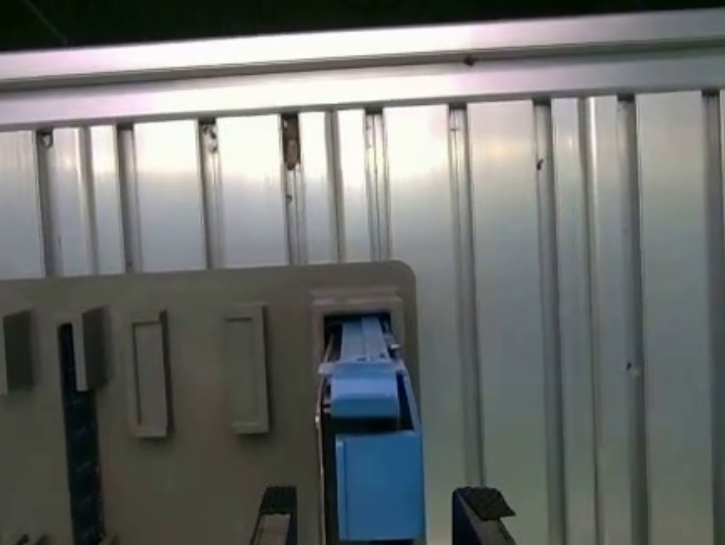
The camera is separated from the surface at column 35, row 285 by 0.307 meters.
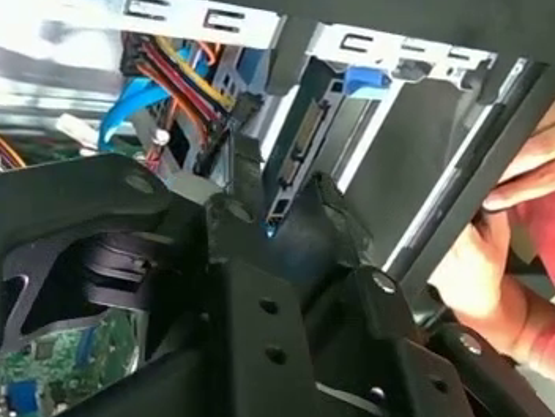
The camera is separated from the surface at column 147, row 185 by 0.117 meters.
